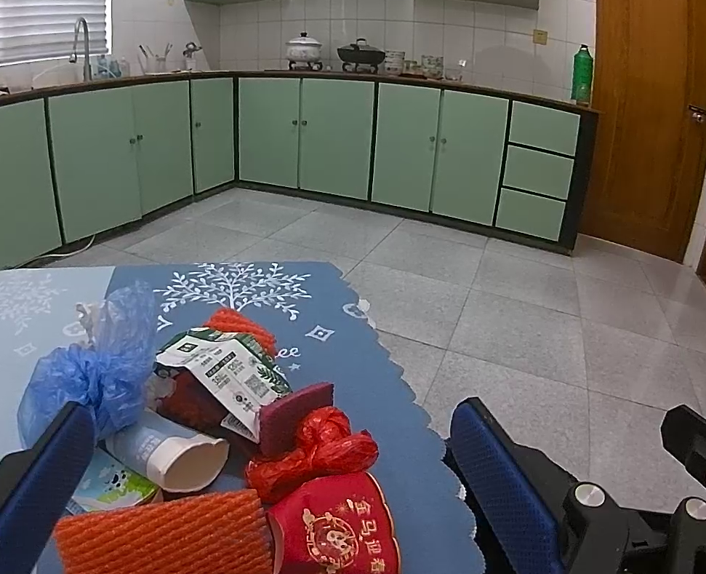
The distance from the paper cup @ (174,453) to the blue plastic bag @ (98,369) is 75 millimetres.
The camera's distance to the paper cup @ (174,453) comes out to 252 millimetres.
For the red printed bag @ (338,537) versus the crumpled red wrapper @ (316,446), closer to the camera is the red printed bag.
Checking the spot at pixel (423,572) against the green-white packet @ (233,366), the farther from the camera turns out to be the green-white packet @ (233,366).
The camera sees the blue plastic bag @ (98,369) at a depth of 254 millimetres.
